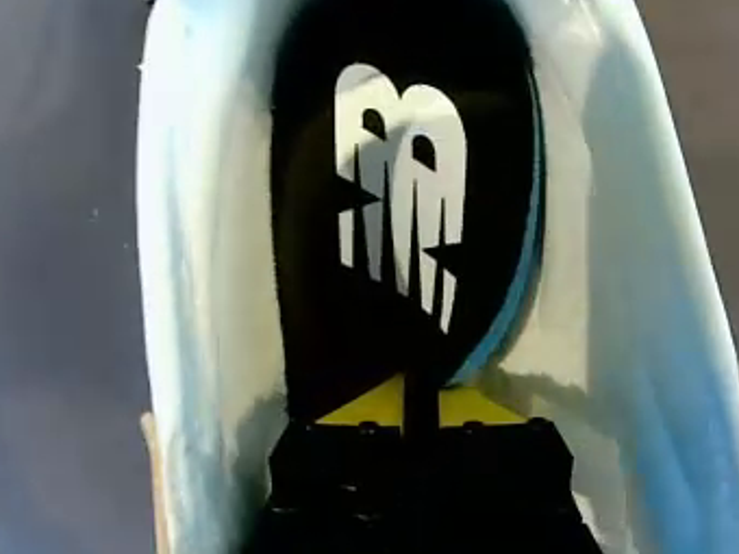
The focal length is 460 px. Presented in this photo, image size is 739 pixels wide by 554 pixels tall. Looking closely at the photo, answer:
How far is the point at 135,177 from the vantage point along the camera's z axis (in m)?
0.156

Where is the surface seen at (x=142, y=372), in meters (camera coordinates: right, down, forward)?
(-0.090, 0.040, 0.164)

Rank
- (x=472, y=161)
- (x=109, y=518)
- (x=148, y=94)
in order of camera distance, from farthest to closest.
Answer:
(x=109, y=518)
(x=472, y=161)
(x=148, y=94)

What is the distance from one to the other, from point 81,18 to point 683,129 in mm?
253

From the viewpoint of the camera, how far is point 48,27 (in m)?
0.161

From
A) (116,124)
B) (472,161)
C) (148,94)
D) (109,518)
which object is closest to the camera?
(148,94)

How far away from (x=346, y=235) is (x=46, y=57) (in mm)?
186

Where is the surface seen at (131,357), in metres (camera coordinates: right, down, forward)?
(-0.095, 0.035, 0.164)

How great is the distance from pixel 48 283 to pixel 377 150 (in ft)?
0.547

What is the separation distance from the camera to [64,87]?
0.160 m

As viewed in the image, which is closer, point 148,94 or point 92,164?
point 148,94

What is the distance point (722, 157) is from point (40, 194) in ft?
0.903

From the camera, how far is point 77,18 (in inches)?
6.16

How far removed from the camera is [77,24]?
0.514 feet

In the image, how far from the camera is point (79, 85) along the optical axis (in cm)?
15.8

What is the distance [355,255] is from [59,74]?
0.563 feet

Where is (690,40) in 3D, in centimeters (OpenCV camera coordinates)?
(11.0, -7.9, 11.4)

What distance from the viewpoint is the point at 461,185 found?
99 millimetres

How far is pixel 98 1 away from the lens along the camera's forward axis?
0.153 m

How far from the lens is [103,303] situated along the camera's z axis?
0.539 ft

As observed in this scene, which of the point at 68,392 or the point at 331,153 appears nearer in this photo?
the point at 331,153

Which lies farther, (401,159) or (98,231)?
(98,231)

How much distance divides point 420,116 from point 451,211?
2.3 cm
